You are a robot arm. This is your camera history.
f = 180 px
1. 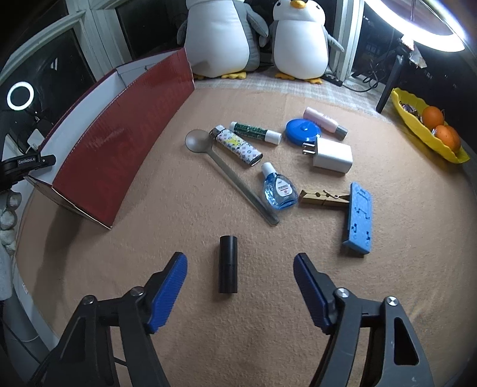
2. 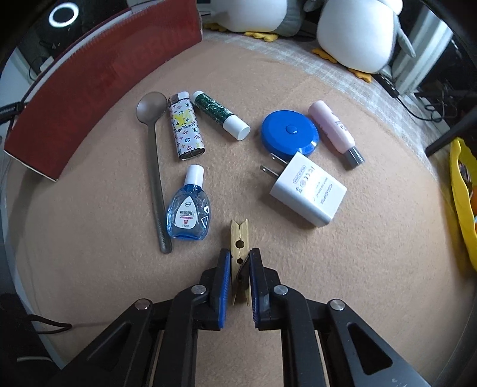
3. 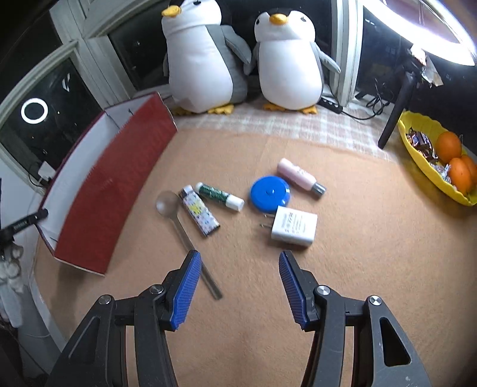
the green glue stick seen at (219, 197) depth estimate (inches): 9.3
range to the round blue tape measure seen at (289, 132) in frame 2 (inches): 5.5
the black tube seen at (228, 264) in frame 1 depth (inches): 6.1
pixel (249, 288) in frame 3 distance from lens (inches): 7.5
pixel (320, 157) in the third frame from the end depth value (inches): 7.7
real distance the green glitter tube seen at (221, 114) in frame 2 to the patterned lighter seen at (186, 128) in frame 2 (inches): 1.3
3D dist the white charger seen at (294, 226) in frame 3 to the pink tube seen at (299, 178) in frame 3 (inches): 2.8
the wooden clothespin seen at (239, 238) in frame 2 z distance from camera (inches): 4.8
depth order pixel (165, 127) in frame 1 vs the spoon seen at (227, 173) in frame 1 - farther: pixel (165, 127) in frame 1
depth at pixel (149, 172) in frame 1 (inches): 8.9
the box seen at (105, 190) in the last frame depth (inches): 8.4
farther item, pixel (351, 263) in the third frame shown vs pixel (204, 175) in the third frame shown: pixel (204, 175) in the third frame shown
